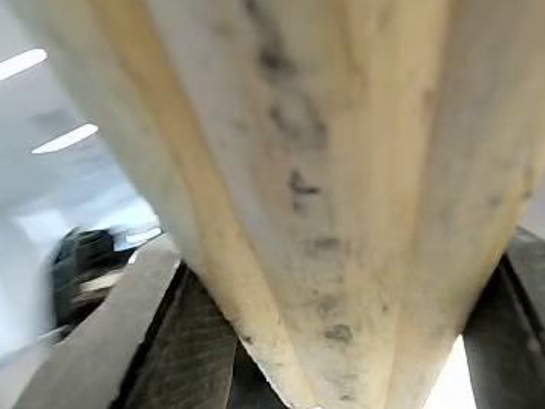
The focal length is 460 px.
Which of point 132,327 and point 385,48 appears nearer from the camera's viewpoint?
point 385,48

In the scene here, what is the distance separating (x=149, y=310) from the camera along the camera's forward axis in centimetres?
6.5

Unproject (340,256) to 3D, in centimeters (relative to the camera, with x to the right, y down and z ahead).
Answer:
(0.9, 0.7, 5.9)

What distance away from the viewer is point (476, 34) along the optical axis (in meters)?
0.04

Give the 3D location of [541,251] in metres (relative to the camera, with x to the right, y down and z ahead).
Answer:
(0.040, 0.007, 0.064)

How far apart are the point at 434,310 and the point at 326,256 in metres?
0.02

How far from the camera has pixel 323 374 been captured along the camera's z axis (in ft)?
0.29

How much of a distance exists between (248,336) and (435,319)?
0.03 meters

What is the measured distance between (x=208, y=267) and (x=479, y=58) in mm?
45

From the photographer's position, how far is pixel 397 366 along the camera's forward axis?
3.32 inches

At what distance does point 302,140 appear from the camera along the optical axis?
48mm

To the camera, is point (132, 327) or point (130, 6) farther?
point (132, 327)

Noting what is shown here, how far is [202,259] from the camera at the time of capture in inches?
2.63

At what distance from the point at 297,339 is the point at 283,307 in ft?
0.04

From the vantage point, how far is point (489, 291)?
67mm

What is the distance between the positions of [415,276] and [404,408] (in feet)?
0.18

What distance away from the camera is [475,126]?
0.146 feet

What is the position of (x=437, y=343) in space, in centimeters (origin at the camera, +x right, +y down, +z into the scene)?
(2.9, 2.4, 7.8)

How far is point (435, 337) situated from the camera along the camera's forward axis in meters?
0.08
